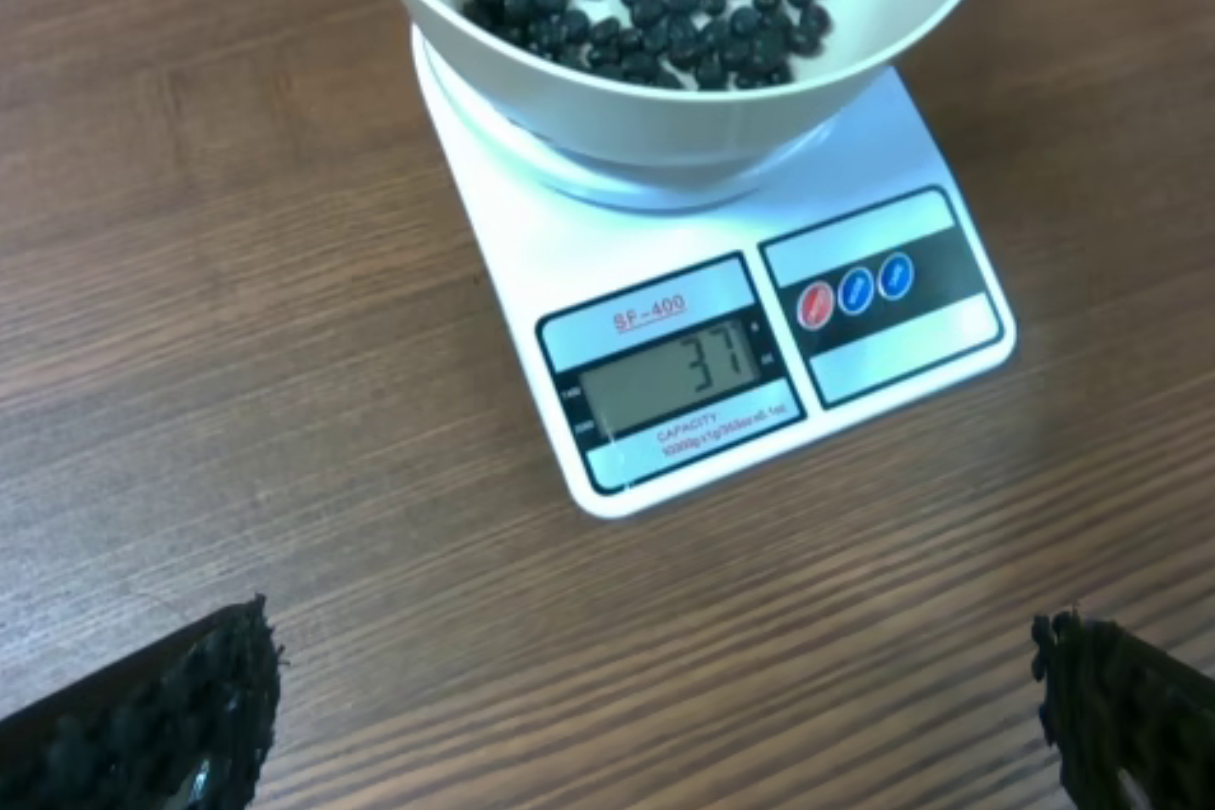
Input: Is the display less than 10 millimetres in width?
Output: No.
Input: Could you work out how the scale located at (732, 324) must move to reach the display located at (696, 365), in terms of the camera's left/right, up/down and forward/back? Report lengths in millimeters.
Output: left: 11, down: 12, back: 4
